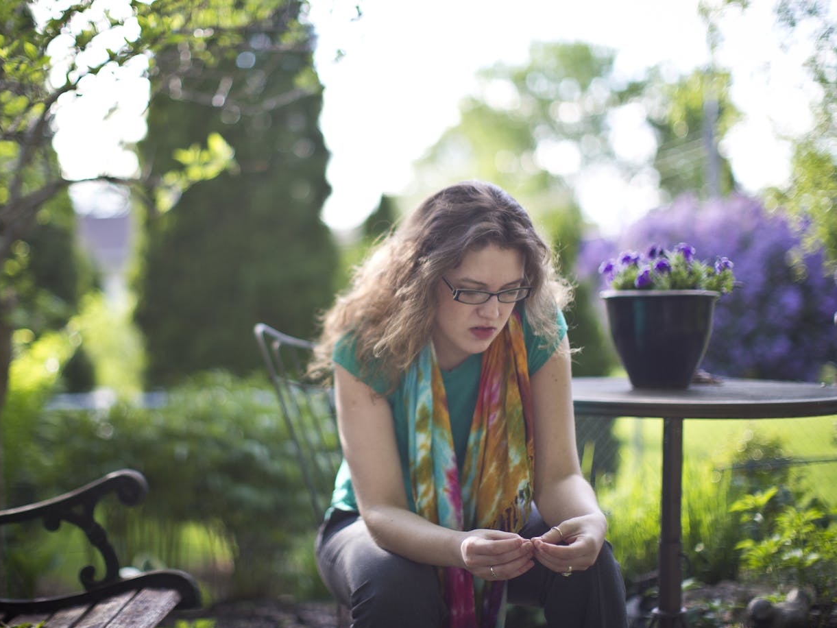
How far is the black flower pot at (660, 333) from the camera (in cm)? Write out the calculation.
Edges: (601, 296), (719, 296)
Actual span ≈ 33.6 cm
Apparent span = 719 - 601 = 118 px
Focal length ≈ 750 px
Distance from the camera = focal length · actual span / apparent span = 750 · 33.6 / 118 = 213.6 cm
